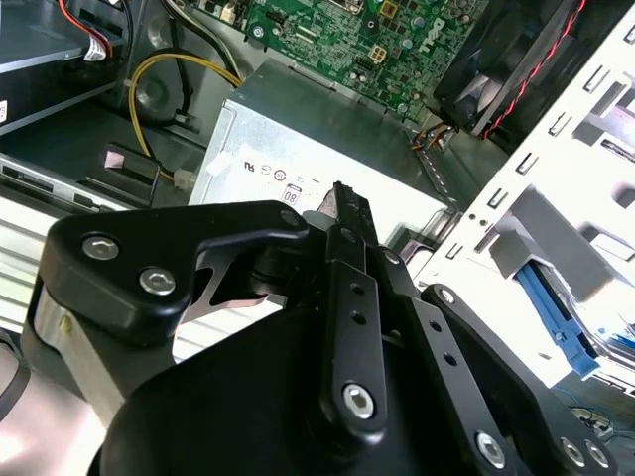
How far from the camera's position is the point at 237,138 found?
20.5 cm

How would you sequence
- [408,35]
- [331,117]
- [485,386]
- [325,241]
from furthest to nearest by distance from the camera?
[408,35] > [331,117] > [325,241] > [485,386]

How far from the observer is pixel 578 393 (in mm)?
1762

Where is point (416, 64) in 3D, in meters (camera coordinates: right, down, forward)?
(0.080, -0.136, 0.312)

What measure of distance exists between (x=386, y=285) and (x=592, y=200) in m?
0.374

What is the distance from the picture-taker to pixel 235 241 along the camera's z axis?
9.6cm

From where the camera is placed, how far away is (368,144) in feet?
0.808

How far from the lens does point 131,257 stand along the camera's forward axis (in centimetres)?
7.6

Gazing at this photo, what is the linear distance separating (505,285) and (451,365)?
415 mm

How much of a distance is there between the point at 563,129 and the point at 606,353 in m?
0.203

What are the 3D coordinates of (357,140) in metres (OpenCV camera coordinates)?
(0.025, -0.058, 0.241)

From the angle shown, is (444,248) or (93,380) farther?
(444,248)

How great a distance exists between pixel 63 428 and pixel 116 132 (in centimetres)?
30.2

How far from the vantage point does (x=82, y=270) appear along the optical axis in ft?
0.225

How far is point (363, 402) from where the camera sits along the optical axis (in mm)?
63

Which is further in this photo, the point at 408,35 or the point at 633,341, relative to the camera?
the point at 633,341

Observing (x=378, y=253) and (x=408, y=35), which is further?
(x=408, y=35)

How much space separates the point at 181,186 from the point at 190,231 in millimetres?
209

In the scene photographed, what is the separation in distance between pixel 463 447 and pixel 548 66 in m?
0.181

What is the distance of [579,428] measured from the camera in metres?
0.081

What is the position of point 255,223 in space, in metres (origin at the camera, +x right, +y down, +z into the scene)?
(-0.016, -0.003, 0.104)

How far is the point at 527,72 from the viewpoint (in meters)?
0.179

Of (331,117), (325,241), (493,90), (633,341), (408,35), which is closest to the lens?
(325,241)
